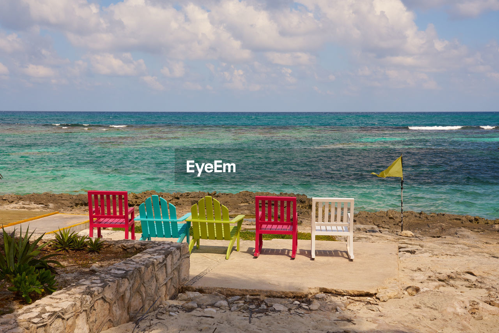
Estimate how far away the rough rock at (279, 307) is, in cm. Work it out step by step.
Endpoints: (272, 306), (287, 308)
Physical span ≈ 18.1 cm
Apparent span = √((287 - 272)² + (308 - 306)²) = 15 px
Focal length ≈ 400 px
Depth = focal length × physical span / apparent span = 400 × 18.1 / 15 = 482.7 cm
